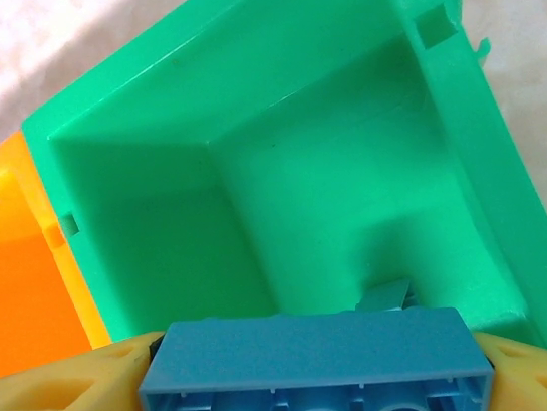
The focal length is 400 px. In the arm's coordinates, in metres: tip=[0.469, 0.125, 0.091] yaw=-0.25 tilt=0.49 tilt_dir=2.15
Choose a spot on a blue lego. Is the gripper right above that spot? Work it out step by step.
Blue lego: at (315, 359)
Where the gripper would land: (317, 351)
Error right in the picture ≈ 0.008 m
Error up in the picture ≈ 0.011 m, after correcting for the viewing angle (in raw pixels, the point is below the landing spot)
Picture right, in the arm's axes = (cos(yaw), sin(yaw)) = (cos(-0.25), sin(-0.25)) = (0.969, -0.247)
Picture up, in the arm's axes = (-sin(yaw), cos(yaw)) = (0.247, 0.969)
Move = error right × picture right + error up × picture up = 0.008 × (0.969, -0.247) + 0.011 × (0.247, 0.969) = (0.010, 0.009) m
Target = tip + move = (0.469, 0.125) + (0.010, 0.009) = (0.479, 0.134) m
Distance to move = √(0.010² + 0.009²) = 0.013 m
Lined up (within 0.02 m)? 0.013 < 0.02, so yes
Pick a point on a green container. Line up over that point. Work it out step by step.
Green container: at (295, 177)
Where the gripper would land: (317, 351)
Error right in the picture ≈ -0.039 m
Error up in the picture ≈ 0.035 m
Picture right, in the arm's axes = (cos(yaw), sin(yaw)) = (cos(-0.25), sin(-0.25)) = (0.969, -0.247)
Picture up, in the arm's axes = (-sin(yaw), cos(yaw)) = (0.247, 0.969)
Move = error right × picture right + error up × picture up = -0.039 × (0.969, -0.247) + 0.035 × (0.247, 0.969) = (-0.029, 0.044) m
Target = tip + move = (0.469, 0.125) + (-0.029, 0.044) = (0.440, 0.169) m
Distance to move = √((-0.029)² + 0.044²) = 0.053 m
Lined up before moving (within 0.02 m)? 0.053 ≥ 0.02, so no
